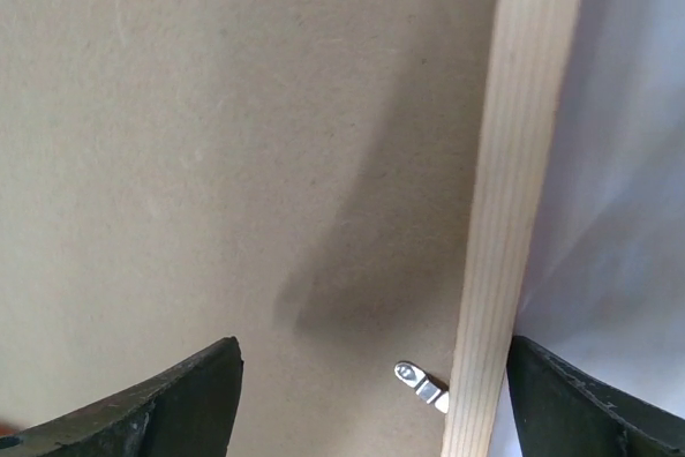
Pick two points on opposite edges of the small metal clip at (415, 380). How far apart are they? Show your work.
True size ≈ 2.1 cm
Endpoints: (394, 367), (448, 401)
Size in pixels = sqrt((448 - 394)^2 + (401 - 367)^2) = 64 px
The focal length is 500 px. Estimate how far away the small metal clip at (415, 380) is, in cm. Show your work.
Distance = focal length * true size / size in pixels = 500 * 2.1 / 64 = 16.4 cm
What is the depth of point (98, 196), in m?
0.175
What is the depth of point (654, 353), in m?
0.137
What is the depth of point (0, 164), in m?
0.184
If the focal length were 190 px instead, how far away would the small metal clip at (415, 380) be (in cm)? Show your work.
Distance = focal length * true size / size in pixels = 190 * 2.1 / 64 = 6.2 cm
